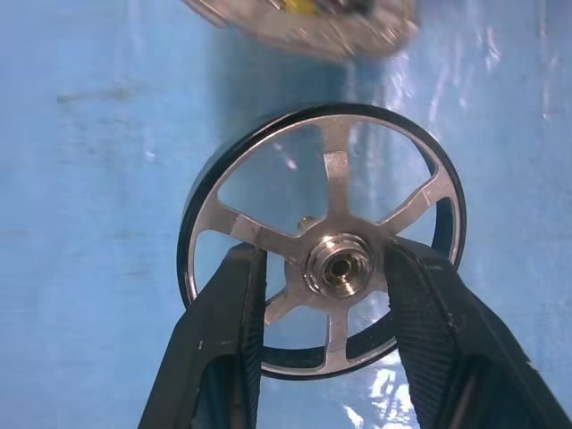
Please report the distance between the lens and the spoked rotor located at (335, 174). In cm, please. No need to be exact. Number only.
9

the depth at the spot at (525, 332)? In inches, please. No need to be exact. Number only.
7

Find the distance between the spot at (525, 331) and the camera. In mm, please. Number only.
189

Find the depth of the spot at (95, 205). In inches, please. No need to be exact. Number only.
9

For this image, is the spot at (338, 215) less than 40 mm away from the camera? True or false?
false

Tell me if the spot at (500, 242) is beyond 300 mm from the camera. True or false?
false

